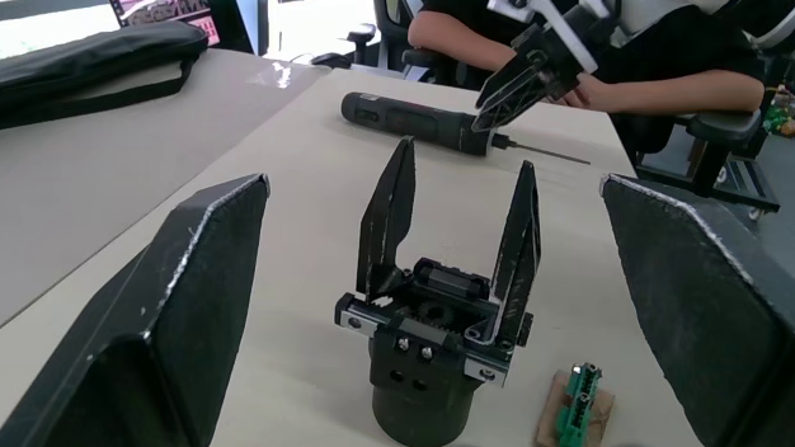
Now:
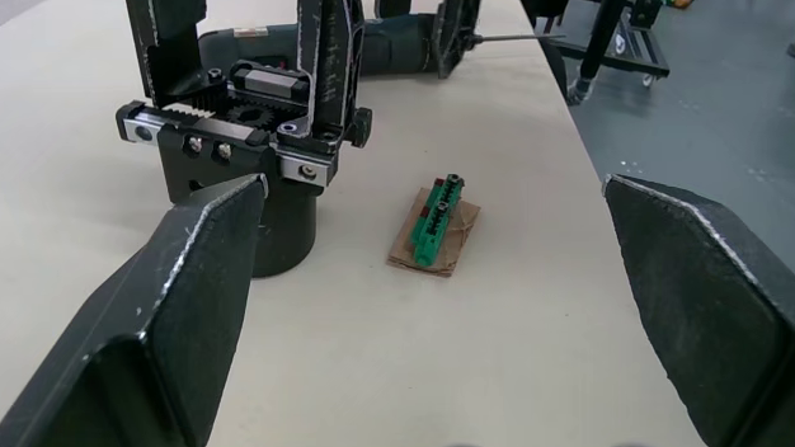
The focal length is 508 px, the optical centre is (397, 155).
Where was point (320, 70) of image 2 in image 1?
[508, 297]
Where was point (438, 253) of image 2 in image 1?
[582, 445]
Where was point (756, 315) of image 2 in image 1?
on the gripper
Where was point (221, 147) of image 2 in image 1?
[424, 350]
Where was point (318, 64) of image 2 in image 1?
[508, 293]
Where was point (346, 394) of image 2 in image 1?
out of view
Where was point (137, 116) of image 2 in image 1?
[350, 307]
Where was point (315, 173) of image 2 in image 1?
[493, 375]
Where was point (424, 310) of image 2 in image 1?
out of view
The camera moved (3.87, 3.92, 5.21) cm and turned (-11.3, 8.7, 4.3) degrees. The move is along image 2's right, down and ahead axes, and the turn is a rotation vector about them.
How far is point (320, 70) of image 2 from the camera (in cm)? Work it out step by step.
Match in image 1: (508, 297)
Lens distortion: small
Corrected for the turn = (508, 297) rotated by (11.3, -8.7, -4.3) degrees = (433, 186)
Parallax in y = 186 - 70 = 116 px
Pixels from centre = 186 - 155 = 31 px
Depth = (focal length * move down - pixels from centre * move ahead) / parallax = (508 * 3.92 - 31 * 5.21) / 116 = (1991.36 - 161.51) / 116 = 1829.85 / 116 = 15.8 cm
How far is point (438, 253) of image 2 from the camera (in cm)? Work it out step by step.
Match in image 1: (582, 445)
Lens distortion: small
Corrected for the turn = (582, 445) rotated by (11.3, -8.7, -4.3) degrees = (502, 305)
Parallax in x = 502 - 438 = 64 px
Pixels from centre = 502 - 397 = 105 px
Depth = (focal length * move right - pixels from centre * move ahead) / parallax = (508 * 3.87 - 105 * 5.21) / 64 = (1965.96 - 547.05) / 64 = 1418.91 / 64 = 22.2 cm
